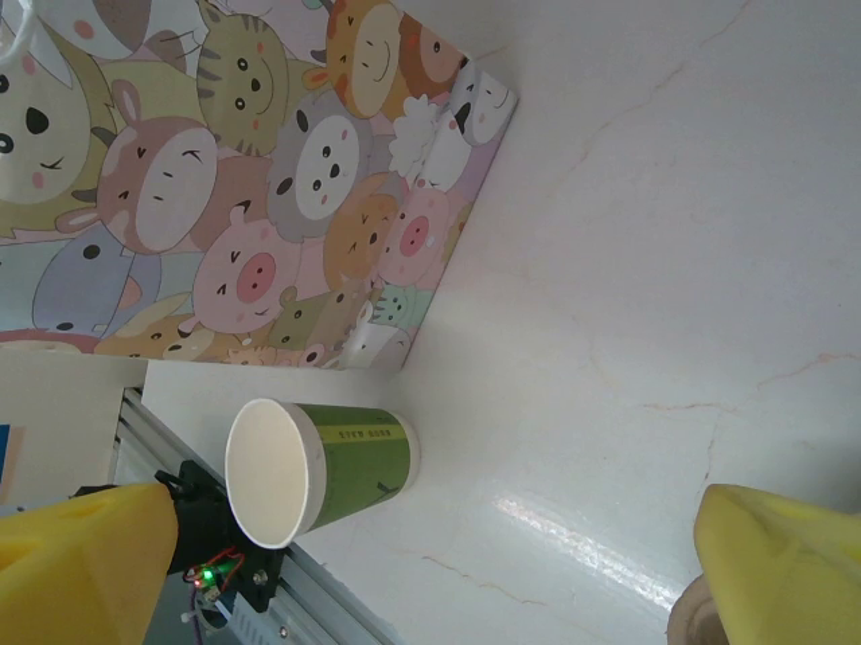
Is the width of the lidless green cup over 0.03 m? yes
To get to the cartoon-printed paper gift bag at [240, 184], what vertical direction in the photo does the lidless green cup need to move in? up
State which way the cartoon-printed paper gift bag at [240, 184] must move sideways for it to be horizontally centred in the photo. right
